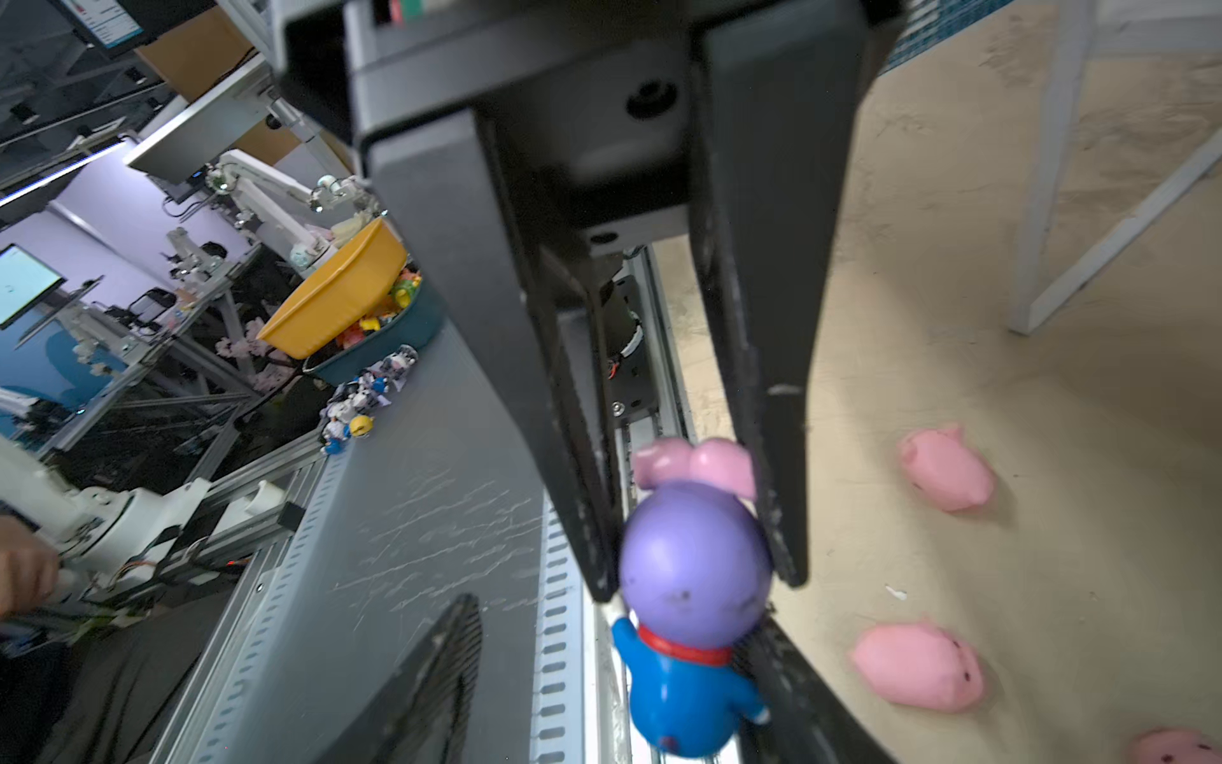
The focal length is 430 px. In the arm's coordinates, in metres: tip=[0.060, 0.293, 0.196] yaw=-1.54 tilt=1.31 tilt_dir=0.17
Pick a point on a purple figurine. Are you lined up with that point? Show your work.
Purple figurine: pixel (694, 555)
Where the gripper would land, going straight down: (778, 749)
Offset right in the image ≈ 0.029 m, after correcting for the viewing angle (in raw pixels, the point is left of the landing spot)
Offset up in the image ≈ -0.002 m
Image right, in the arm's axes = (cos(yaw), sin(yaw)) = (cos(-1.54), sin(-1.54)) = (0.031, -1.000)
Image up, in the arm's axes = (-sin(yaw), cos(yaw)) = (1.000, 0.031)
Move = offset right × image right + offset up × image up = 0.029 × (0.031, -1.000) + (-0.002) × (1.000, 0.031) = (-0.001, -0.029) m
Target = tip + move = (0.060, 0.293) + (-0.001, -0.029) = (0.059, 0.264) m
Length of the move = √((-0.001)² + (-0.029)²) = 0.029 m
Lined up (within 0.02 m)? 0.029 ≥ 0.02, so no
